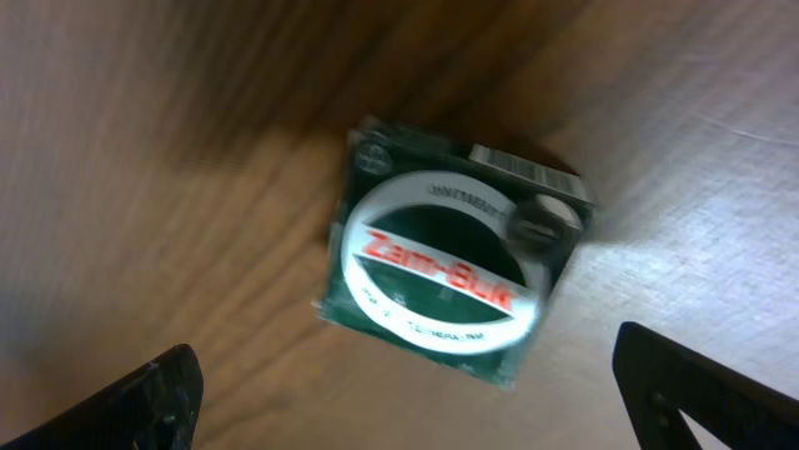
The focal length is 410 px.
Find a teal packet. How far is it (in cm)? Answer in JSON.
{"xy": [462, 220], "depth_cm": 10.3}
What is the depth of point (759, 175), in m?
0.102
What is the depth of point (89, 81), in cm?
15.4
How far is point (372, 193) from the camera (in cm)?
10.8
